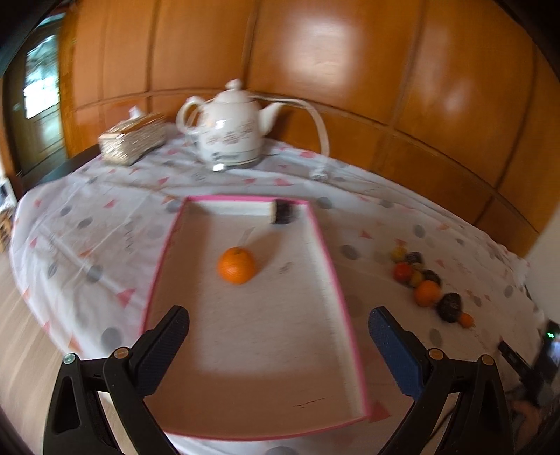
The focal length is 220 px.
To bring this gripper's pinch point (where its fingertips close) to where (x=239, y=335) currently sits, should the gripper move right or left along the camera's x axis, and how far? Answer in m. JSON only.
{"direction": "left", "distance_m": 0.036}

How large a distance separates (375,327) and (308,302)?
5.38 inches

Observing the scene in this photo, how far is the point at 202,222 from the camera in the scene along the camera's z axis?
298mm

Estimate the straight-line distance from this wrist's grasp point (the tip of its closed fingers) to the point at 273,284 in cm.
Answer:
11.2

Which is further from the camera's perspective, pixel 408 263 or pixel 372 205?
pixel 372 205

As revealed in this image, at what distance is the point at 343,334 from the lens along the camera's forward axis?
18.8 centimetres

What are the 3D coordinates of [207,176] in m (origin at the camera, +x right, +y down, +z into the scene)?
(-0.140, -0.133, 0.396)

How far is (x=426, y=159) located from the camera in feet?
1.373

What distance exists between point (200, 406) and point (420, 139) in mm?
626

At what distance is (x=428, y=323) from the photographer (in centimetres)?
23.2

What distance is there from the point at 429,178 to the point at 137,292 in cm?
64.9

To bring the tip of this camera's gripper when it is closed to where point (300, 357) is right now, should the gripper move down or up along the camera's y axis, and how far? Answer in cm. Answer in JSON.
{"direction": "down", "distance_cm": 7.3}

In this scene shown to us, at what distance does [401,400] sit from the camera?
0.499ft

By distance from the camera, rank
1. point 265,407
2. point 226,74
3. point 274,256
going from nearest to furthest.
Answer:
point 265,407 < point 274,256 < point 226,74

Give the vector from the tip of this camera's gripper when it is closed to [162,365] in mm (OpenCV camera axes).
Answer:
(-48, 16, -61)

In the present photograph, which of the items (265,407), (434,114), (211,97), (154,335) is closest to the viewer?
(154,335)

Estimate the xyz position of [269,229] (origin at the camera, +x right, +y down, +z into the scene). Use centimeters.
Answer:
(-1.2, -2.1, 30.8)

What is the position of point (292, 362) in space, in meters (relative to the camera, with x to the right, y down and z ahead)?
(0.014, 0.111, 0.178)

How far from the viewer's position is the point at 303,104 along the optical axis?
40.9cm

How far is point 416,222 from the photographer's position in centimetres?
39.3

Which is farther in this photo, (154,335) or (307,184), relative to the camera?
(307,184)

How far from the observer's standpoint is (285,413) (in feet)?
0.464

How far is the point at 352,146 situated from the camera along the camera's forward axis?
474 mm

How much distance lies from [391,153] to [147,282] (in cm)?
56.3

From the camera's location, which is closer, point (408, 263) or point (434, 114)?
point (408, 263)

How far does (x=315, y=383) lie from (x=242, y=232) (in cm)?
21.1

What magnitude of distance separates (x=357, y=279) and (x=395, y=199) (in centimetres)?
29.3
